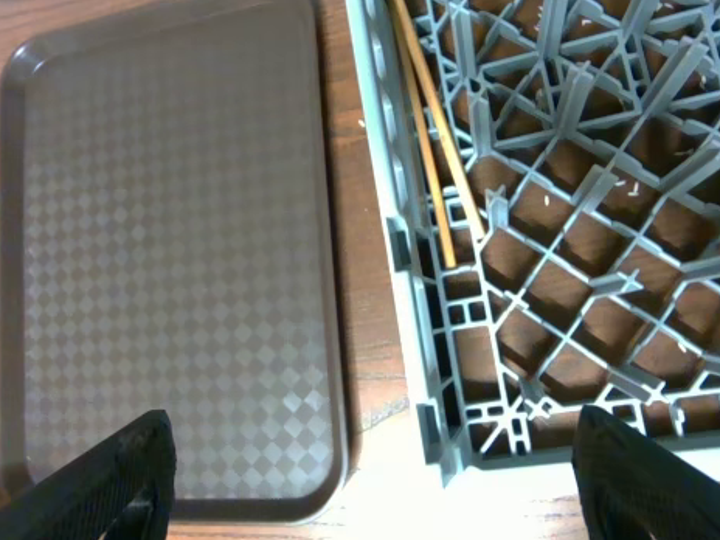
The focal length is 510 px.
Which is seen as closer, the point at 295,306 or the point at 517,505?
the point at 517,505

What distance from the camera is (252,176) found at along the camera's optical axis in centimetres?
39.4

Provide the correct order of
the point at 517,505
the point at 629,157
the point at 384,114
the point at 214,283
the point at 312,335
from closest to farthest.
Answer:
the point at 384,114
the point at 629,157
the point at 517,505
the point at 312,335
the point at 214,283

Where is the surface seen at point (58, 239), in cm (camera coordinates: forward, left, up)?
(43.9, 25.8, 2.6)

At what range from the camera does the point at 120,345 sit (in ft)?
1.353

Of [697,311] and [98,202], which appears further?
[98,202]

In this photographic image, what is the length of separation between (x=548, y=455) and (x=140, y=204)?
35.9 centimetres

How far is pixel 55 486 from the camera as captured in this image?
7.0 centimetres

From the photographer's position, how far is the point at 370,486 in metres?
0.350

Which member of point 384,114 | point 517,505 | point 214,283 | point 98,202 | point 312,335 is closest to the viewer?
point 384,114

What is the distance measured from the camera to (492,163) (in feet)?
1.107

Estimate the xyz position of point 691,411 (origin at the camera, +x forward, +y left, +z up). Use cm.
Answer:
(29.1, -19.8, -8.5)

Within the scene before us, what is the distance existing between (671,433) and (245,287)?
11.81 inches

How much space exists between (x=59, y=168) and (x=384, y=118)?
327mm

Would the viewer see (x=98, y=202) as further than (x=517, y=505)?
Yes

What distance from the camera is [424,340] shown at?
0.259 m

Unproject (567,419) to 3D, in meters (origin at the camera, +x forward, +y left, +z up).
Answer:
(0.313, -0.131, -0.095)

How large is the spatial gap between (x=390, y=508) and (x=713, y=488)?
1.016 feet

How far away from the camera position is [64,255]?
17.15 inches

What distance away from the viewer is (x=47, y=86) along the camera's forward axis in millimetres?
458

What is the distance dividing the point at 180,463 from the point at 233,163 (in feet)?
0.768

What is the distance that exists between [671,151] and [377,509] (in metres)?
0.305

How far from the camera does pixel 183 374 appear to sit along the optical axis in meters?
0.394
